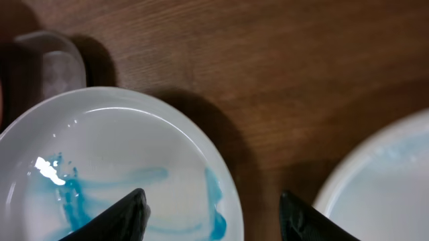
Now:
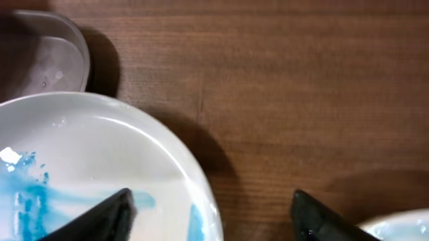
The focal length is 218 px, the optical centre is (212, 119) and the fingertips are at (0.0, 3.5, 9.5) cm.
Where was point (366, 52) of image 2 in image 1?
out of view
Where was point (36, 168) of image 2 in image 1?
[65, 165]
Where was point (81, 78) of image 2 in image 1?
[81, 81]
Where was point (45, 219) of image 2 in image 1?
[84, 206]
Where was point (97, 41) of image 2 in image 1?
[87, 45]
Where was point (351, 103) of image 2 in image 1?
[335, 30]
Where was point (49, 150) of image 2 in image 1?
[71, 148]
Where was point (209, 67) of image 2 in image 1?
[190, 37]
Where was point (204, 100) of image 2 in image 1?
[192, 69]
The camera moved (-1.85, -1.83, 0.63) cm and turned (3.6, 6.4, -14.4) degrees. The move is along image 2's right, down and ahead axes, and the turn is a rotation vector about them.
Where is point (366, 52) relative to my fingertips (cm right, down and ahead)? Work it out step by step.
In image 1: out of view, so can't triangulate
Estimated depth ≈ 14.8 cm
Right of the camera ≈ 10.6 cm
Down from the camera ≈ -4.6 cm
Offset = (right, down, depth) − fingertips = (10.6, -4.6, 14.8) − (0.0, 3.5, 9.5) = (10.6, -8.1, 5.3) cm
Would the fingertips close on that exact spot? no
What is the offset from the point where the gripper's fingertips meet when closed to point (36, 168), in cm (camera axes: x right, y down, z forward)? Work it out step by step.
In image 1: (65, 165)
Lens distortion: small
With the camera's turn undone = (65, 165) rotated by (-3.6, -6.4, 14.4) degrees = (15, 139)
Parallax in y = 139 − 168 = -29 px
Pixels from centre = 139 − 119 = 20 px
Depth = (focal length × move down − pixels from centre × move ahead) ÷ parallax = (218 × (-1.83) − 20 × 0.63) ÷ (-29) = (-398.94 − 12.6) ÷ (-29) = -411.54 ÷ (-29) = 14.2 cm
Right of the camera = (x − centre x) × depth ÷ focal length = (36 − 212) × 14.2 ÷ 218 = -11.5 cm
Down from the camera = (y − centre y) × depth ÷ focal length = (168 − 119) × 14.2 ÷ 218 = 3.2 cm
Offset = (right, down, depth) − fingertips = (-11.5, 3.2, 14.2) − (0.0, 3.5, 9.5) = (-11.5, -0.3, 4.7) cm
Would the fingertips close on that exact spot? no
